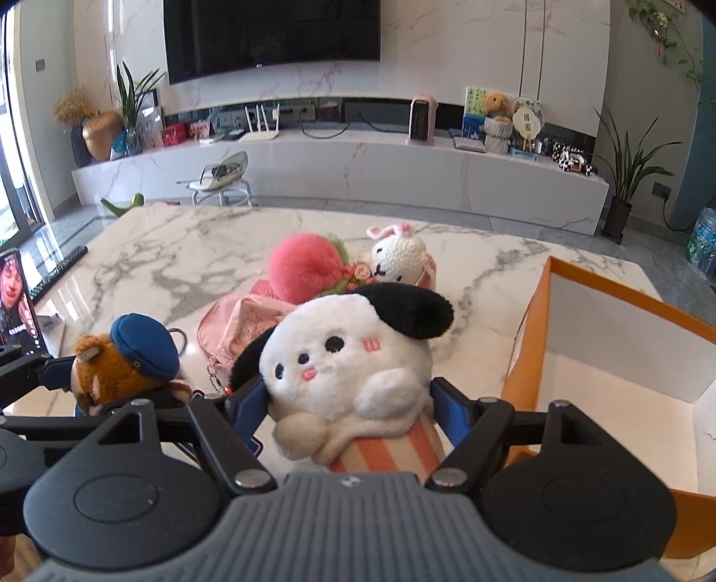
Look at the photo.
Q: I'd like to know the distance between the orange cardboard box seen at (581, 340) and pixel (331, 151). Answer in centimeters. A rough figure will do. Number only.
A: 142
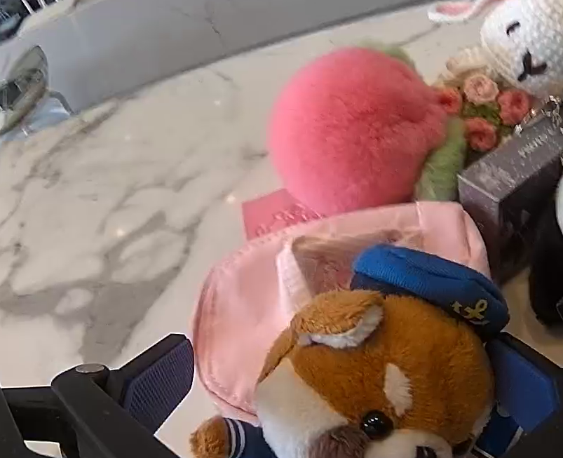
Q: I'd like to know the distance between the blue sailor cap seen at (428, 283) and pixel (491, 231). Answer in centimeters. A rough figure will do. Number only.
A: 9
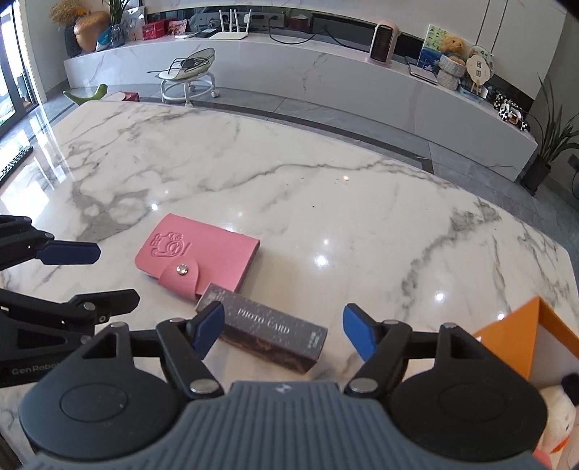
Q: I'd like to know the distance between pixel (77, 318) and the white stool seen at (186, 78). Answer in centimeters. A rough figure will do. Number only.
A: 136
